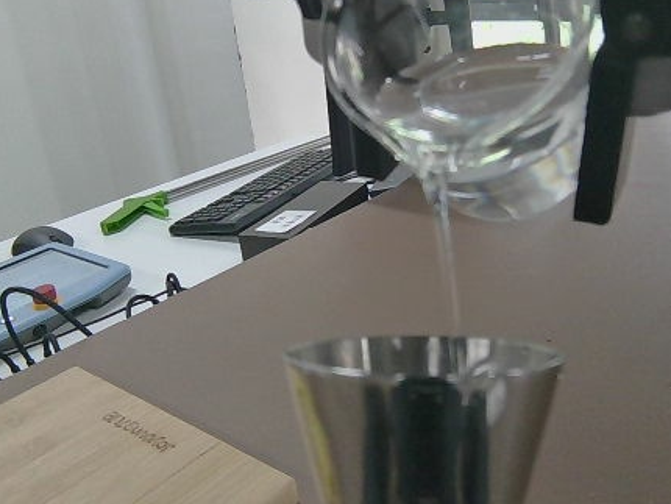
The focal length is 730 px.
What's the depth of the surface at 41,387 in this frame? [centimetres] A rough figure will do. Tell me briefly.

Maybe 53 cm.

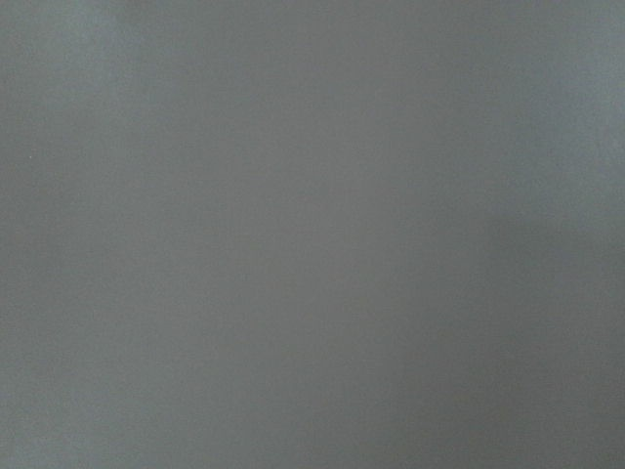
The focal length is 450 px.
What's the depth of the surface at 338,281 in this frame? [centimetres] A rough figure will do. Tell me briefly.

Maybe 38 cm.

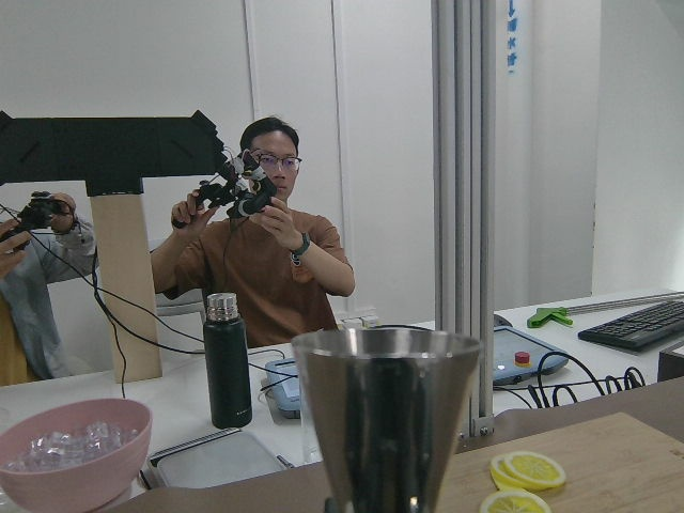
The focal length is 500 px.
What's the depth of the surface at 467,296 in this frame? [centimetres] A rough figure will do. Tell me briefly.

Maybe 57 cm.

